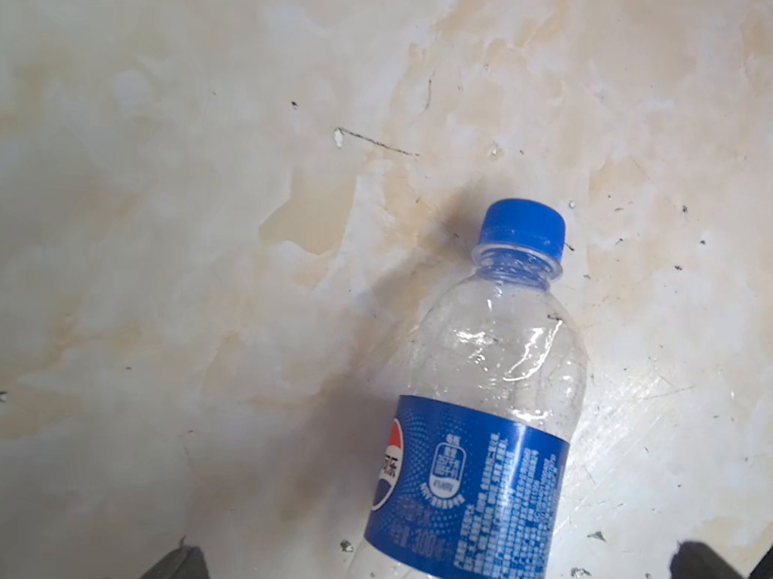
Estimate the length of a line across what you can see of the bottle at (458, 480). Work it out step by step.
Physical size ~ 5.1 cm
Edge pixels: (384, 462), (556, 505)
Size in pixels = sqrt((556 - 384)**2 + (505 - 462)**2) = 177 px
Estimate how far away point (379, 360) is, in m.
0.19
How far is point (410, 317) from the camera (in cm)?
19.6
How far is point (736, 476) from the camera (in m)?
0.21
